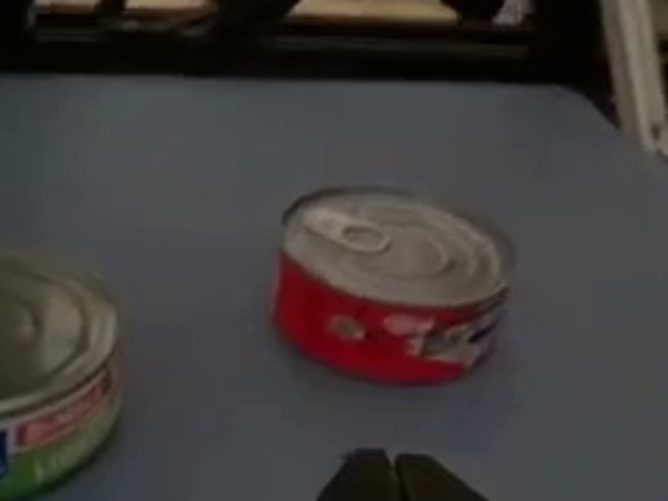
Q: depth of the spot at pixel x=360, y=182
In m, please. Round it. Leave out the unit.
A: 0.43
Q: Verify: the spot at pixel x=148, y=268 has smaller depth from the camera than the spot at pixel x=499, y=115. Write 1 for yes and 0 for no.
A: 1
Q: Any idea how far the spot at pixel x=541, y=1 is from the spot at pixel x=499, y=115? In m, please. Round it. Leave out the unit.
A: 0.11
Q: is the spot at pixel x=507, y=438 nearer to camera compared to the spot at pixel x=541, y=1
Write 1 for yes and 0 for no.
A: 1
Q: Let me know the depth of the spot at pixel x=132, y=45. In m, please. Round it. Leave out the unit.
A: 0.52
Q: Camera distance of the spot at pixel x=232, y=32? In m, please. Round it. Leave out the unit.
A: 0.54
Q: Kindly provide the distance between the spot at pixel x=232, y=32 and the spot at pixel x=360, y=182. In m, please. Round it. Leave out the unit.
A: 0.16
